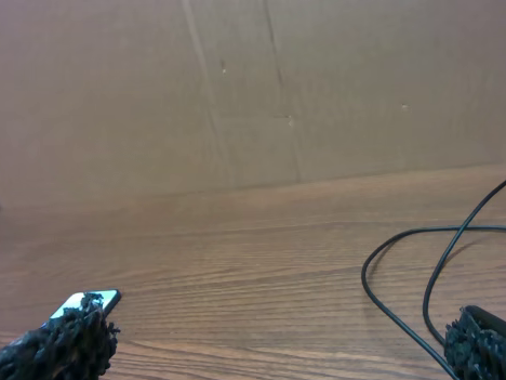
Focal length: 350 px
Query: What is the current distance between the fingertips and the phone at pixel (111, 293)? Round it. Tell me briefly.
Result: My estimate: 42cm.
